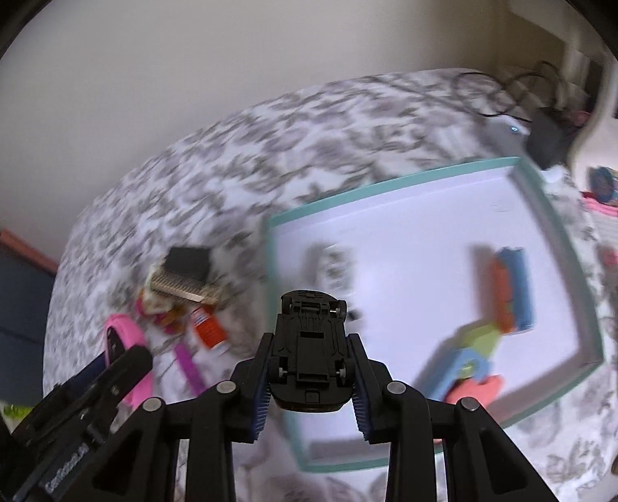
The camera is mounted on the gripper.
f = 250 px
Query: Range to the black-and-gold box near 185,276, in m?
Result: 0.241 m.
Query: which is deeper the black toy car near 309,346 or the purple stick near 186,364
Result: The purple stick is deeper.
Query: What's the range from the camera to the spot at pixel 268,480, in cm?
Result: 15.7 cm, roughly.
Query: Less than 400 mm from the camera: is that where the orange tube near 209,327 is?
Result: yes
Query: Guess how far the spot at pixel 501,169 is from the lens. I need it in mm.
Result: Around 207 mm.
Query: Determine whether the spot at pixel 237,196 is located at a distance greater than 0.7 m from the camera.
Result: no
